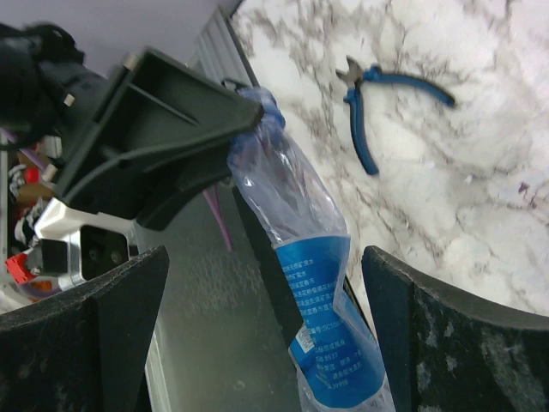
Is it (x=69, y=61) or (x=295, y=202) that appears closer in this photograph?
(x=295, y=202)

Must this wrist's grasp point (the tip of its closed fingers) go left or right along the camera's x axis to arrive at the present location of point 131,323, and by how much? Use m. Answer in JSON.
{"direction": "left", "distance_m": 0.043}

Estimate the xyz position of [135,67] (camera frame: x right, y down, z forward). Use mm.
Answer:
(-77, -77, 183)

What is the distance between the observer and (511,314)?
0.071 meters

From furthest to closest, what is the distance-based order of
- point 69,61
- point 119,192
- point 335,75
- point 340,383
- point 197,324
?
point 197,324
point 335,75
point 69,61
point 119,192
point 340,383

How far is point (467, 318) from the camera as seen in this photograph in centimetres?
6.7

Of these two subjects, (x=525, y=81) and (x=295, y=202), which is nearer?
(x=295, y=202)

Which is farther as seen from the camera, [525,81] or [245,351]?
[245,351]

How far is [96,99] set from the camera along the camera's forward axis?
19.9 cm

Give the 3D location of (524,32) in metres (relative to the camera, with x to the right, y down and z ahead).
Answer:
(0.227, -0.161, 0.305)

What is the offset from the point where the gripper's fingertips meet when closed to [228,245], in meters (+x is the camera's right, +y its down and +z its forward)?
(-0.079, 0.044, 0.437)

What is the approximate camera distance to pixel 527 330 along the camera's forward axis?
0.164 ft

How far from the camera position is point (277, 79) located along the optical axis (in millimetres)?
526

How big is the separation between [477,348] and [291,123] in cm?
46.5

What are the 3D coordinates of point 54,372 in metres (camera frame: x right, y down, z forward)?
(-0.049, 0.036, 0.074)

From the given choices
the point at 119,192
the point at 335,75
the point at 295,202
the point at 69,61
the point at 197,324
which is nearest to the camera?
the point at 295,202

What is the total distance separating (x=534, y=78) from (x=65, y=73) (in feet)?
1.269

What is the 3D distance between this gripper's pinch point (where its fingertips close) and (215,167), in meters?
0.085

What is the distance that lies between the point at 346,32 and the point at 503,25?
18.4cm

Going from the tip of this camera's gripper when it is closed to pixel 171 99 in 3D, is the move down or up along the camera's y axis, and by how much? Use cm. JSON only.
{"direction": "up", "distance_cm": 8.0}

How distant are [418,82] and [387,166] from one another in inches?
3.71

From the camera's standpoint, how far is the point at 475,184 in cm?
32.6

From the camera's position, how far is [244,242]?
55.7 cm

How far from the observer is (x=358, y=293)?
410 millimetres

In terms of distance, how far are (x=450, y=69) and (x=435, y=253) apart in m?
0.192

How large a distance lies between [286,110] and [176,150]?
358 millimetres

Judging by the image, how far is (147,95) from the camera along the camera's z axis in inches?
7.29
